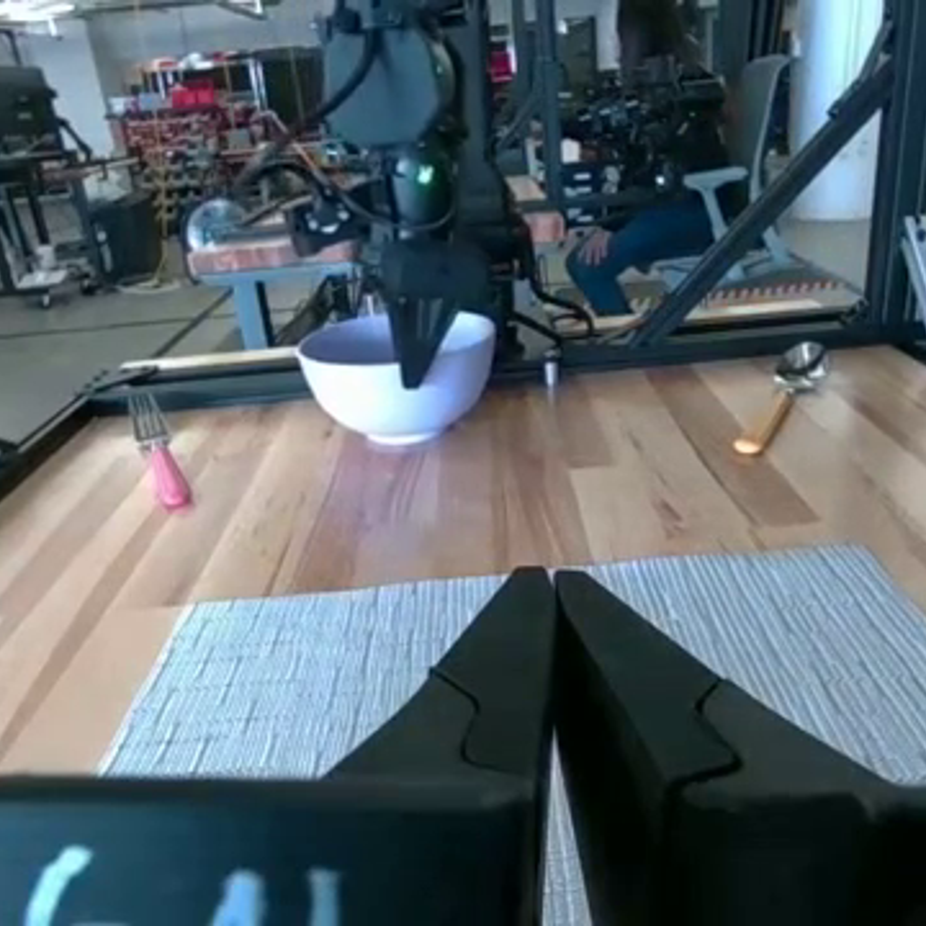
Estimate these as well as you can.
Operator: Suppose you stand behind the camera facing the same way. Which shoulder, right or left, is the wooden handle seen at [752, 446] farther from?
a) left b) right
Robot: a
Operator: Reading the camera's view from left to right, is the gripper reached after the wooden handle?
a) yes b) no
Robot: b
